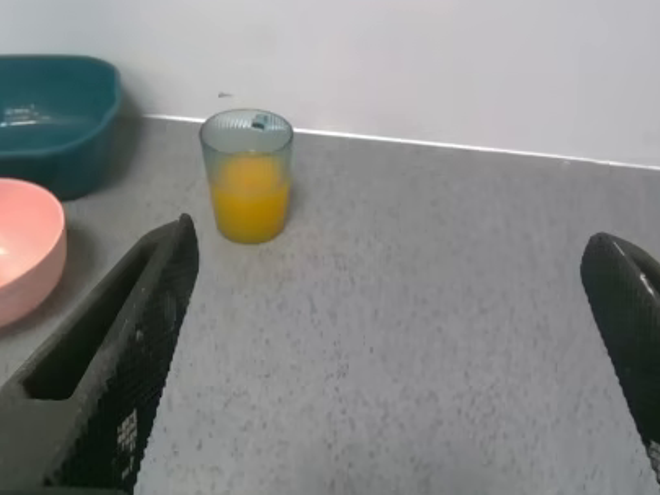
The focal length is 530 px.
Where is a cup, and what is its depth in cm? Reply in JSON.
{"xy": [248, 175], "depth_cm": 46.7}
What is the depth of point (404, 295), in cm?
49.7
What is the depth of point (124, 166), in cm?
60.9
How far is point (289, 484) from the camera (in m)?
0.362
